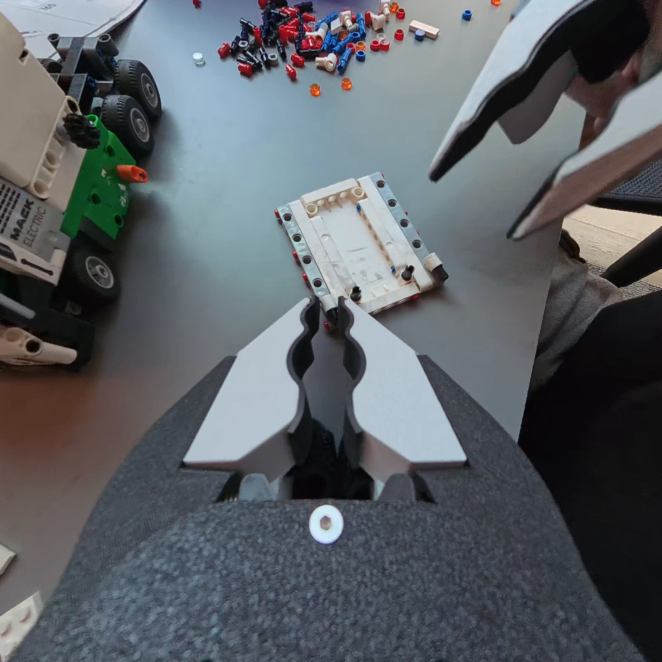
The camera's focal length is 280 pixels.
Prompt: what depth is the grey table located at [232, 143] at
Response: around 197 mm

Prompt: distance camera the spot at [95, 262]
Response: around 149 mm

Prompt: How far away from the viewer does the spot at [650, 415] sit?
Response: around 201 mm

